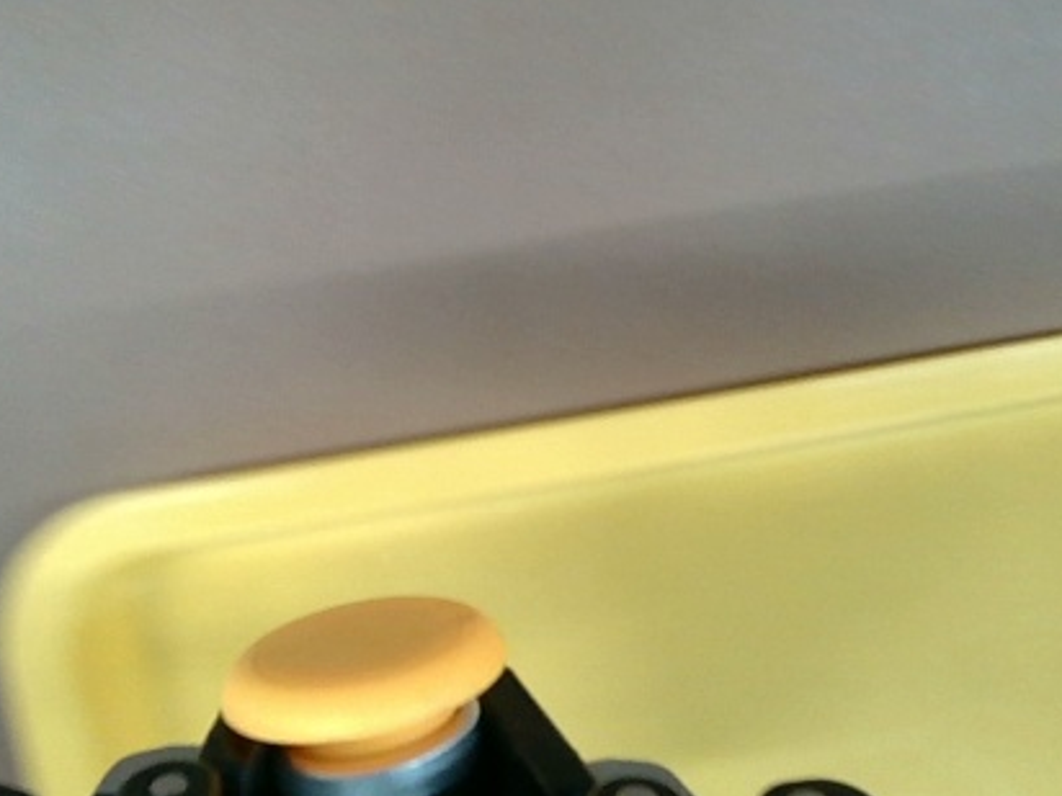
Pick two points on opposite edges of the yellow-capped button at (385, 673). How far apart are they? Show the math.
Real size ≈ 3.9 cm
Opposite edges: (220, 715), (503, 644)
Apparent size = sqrt((503 - 220)^2 + (715 - 644)^2) = 292 px
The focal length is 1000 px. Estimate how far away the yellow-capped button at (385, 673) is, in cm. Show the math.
Depth = focal length * real size / apparent size = 1000 * 3.9 / 292 = 13.4 cm
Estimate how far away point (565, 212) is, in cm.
25.5
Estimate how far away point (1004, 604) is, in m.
0.277
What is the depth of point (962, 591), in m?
0.275
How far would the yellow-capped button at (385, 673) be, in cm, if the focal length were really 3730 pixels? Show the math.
Depth = focal length * real size / apparent size = 3730 * 3.9 / 292 = 49.8 cm
